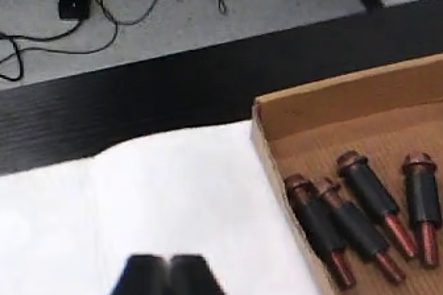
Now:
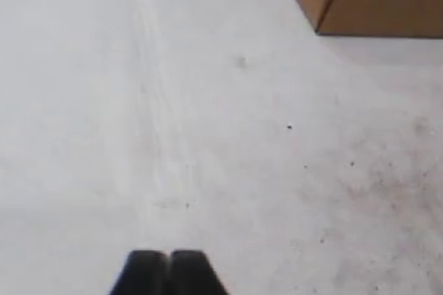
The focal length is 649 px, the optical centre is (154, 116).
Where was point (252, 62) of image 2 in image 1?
out of view
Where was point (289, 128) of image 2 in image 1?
out of view
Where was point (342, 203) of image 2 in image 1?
out of view
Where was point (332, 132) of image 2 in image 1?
out of view
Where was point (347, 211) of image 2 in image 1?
out of view
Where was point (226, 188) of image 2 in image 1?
out of view
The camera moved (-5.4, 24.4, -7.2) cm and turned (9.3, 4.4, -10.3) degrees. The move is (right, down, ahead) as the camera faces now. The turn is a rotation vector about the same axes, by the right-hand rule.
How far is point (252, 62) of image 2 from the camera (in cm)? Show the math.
Match in image 1: out of view, so can't triangulate
Depth ≈ 37.5 cm
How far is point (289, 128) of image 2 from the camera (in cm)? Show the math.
Match in image 1: out of view, so can't triangulate
Depth ≈ 33.7 cm
